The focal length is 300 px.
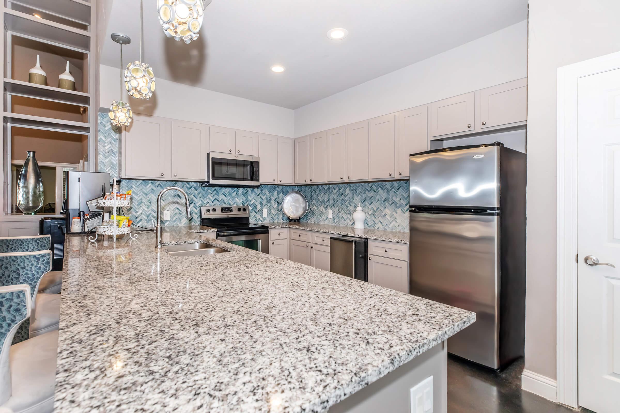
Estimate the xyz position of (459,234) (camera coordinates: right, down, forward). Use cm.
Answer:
(111, 21, 222)

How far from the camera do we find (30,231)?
331cm

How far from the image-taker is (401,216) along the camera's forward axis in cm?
341

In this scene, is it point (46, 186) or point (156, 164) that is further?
point (46, 186)

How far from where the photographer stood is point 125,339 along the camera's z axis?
71 cm

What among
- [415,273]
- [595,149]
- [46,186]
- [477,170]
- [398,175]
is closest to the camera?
[595,149]

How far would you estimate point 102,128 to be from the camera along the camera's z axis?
10.7 feet

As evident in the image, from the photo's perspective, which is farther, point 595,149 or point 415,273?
point 415,273

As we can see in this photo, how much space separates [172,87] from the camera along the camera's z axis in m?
3.51

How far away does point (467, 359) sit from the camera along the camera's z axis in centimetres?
223

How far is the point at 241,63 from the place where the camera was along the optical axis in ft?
9.90

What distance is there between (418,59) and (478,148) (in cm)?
132

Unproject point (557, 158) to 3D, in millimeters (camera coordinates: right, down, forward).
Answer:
(1496, -292, 1812)

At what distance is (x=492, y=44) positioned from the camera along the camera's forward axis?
2453 mm

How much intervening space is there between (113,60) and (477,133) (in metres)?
3.48

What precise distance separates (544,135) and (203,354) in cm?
224

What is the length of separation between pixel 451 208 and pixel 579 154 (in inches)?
31.3

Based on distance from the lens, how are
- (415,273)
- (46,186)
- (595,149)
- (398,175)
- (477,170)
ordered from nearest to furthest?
(595,149) < (477,170) < (415,273) < (398,175) < (46,186)

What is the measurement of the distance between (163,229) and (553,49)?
380cm

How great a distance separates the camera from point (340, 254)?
10.7 feet

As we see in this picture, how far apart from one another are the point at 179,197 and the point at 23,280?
7.34ft

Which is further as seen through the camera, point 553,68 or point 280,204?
point 280,204

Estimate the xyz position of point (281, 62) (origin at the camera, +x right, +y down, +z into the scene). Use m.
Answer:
(-0.28, -1.44, 2.98)
